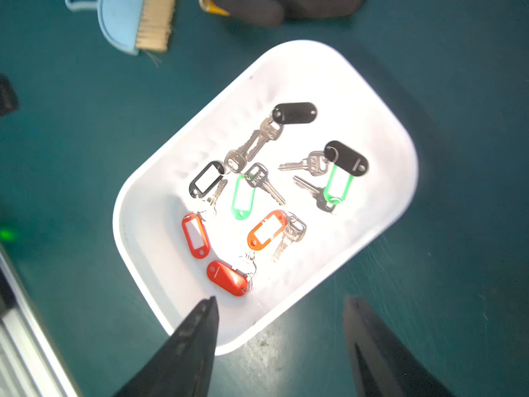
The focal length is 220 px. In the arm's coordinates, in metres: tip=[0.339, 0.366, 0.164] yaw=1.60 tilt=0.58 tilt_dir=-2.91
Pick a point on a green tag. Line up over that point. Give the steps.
Green tag: at (244, 192)
Going straight down, the gripper lands at: (299, 257)
Error right in the image ≈ -0.061 m
Error up in the image ≈ 0.066 m
Image right, in the arm's axes = (cos(yaw), sin(yaw)) = (cos(1.60), sin(1.60)) = (-0.029, 1.000)
Image up, in the arm's axes = (-sin(yaw), cos(yaw)) = (-1.000, -0.029)
Move = error right × image right + error up × image up = -0.061 × (-0.029, 1.000) + 0.066 × (-1.000, -0.029) = (-0.064, -0.063) m
New position = tip + move = (0.339, 0.366) + (-0.064, -0.063) = (0.275, 0.303) m
Distance to move = √((-0.064)² + (-0.063)²) = 0.090 m
Lined up already (within 0.02 m)? 0.090 ≥ 0.02, so no
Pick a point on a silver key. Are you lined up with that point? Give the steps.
Silver key: at (255, 175)
Going straight down, the gripper lands at: (299, 257)
Error right in the image ≈ -0.049 m
Error up in the image ≈ 0.082 m
Image right, in the arm's axes = (cos(yaw), sin(yaw)) = (cos(1.60), sin(1.60)) = (-0.029, 1.000)
Image up, in the arm's axes = (-sin(yaw), cos(yaw)) = (-1.000, -0.029)
Move = error right × image right + error up × image up = -0.049 × (-0.029, 1.000) + 0.082 × (-1.000, -0.029) = (-0.081, -0.051) m
New position = tip + move = (0.339, 0.366) + (-0.081, -0.051) = (0.258, 0.315) m
Distance to move = √((-0.081)² + (-0.051)²) = 0.096 m
Lined up (within 0.02 m)? 0.096 ≥ 0.02, so no
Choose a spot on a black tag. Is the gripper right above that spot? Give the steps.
Black tag: at (348, 159)
Going straight down, the gripper lands at: (299, 257)
Error right in the image ≈ 0.051 m
Error up in the image ≈ 0.097 m
Image right, in the arm's axes = (cos(yaw), sin(yaw)) = (cos(1.60), sin(1.60)) = (-0.029, 1.000)
Image up, in the arm's axes = (-sin(yaw), cos(yaw)) = (-1.000, -0.029)
Move = error right × image right + error up × image up = 0.051 × (-0.029, 1.000) + 0.097 × (-1.000, -0.029) = (-0.098, 0.048) m
New position = tip + move = (0.339, 0.366) + (-0.098, 0.048) = (0.241, 0.414) m
Distance to move = √((-0.098)² + 0.048²) = 0.109 m
Lined up (within 0.02 m)? 0.109 ≥ 0.02, so no
